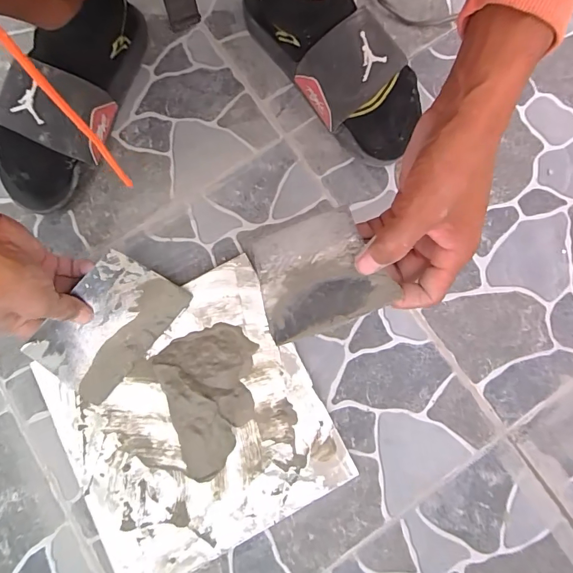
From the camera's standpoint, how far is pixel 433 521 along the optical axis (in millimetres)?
386

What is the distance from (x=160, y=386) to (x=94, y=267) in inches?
5.26

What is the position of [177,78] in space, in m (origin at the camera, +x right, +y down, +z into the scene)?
(-0.131, -0.250, 0.473)

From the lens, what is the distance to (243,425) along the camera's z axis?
0.40 metres

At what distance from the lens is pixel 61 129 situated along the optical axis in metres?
0.41

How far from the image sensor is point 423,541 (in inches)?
15.07

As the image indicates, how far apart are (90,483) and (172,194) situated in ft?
1.01

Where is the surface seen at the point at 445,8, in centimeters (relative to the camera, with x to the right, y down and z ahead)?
(19.6, -34.1, 48.5)

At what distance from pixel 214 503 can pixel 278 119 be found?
0.42 meters

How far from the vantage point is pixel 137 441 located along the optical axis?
0.39 meters

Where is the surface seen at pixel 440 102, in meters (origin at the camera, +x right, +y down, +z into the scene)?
(0.100, -0.120, 0.258)

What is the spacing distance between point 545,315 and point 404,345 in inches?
6.09

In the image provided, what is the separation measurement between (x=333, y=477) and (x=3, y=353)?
1.185 feet

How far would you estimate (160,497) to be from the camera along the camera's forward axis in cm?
38.1

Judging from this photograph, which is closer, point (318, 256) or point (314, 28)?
point (318, 256)

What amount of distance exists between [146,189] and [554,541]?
0.55 m

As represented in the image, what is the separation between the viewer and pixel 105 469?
38.7 centimetres

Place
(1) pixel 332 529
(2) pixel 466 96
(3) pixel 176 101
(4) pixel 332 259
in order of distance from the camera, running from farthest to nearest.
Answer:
(3) pixel 176 101, (1) pixel 332 529, (4) pixel 332 259, (2) pixel 466 96

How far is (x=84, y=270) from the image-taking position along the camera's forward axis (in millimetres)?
375

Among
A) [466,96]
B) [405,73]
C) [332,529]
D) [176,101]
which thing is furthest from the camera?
[176,101]

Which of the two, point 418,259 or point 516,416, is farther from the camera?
point 516,416

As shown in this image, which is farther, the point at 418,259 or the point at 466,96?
the point at 418,259

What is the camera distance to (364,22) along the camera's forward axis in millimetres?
396
